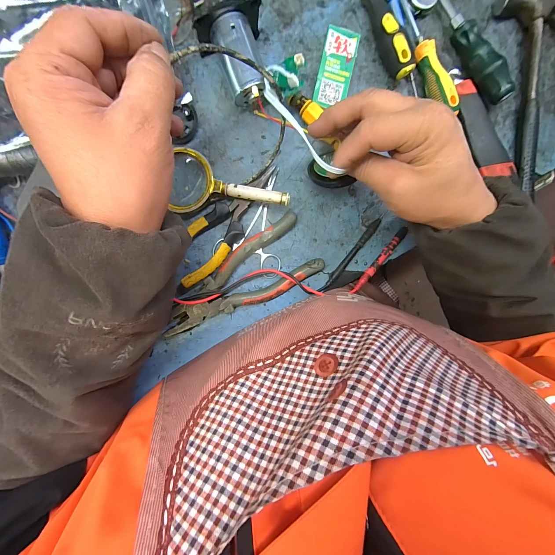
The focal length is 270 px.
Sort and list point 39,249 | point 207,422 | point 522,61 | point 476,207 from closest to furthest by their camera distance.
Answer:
point 39,249
point 207,422
point 476,207
point 522,61

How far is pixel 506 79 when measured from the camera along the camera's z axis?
0.300 meters

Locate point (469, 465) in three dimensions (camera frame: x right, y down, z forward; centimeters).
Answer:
(9.3, 9.1, 12.9)

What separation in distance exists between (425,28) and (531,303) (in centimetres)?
33.5

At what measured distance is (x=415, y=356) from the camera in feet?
0.589

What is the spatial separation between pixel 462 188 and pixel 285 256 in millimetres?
179

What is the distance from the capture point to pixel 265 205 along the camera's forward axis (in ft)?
1.020

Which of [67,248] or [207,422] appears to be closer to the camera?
[67,248]

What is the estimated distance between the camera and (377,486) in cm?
12.9

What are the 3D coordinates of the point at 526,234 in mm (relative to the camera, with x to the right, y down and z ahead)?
(202, -35, 216)

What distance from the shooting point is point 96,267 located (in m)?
0.143

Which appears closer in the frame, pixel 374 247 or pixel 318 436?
pixel 318 436

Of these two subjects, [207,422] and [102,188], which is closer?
[102,188]

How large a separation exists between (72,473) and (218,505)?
136 millimetres

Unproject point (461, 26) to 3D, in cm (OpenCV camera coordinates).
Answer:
(20.9, -28.5, 30.3)

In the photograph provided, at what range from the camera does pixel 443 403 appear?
0.460 feet

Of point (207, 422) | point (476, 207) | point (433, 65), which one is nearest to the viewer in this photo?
point (207, 422)

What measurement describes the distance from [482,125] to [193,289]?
391 mm

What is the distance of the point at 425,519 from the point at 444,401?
53 mm

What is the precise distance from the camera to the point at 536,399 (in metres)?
0.157

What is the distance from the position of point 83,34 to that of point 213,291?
215 mm

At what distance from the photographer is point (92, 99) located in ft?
0.463

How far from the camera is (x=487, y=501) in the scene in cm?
12.0
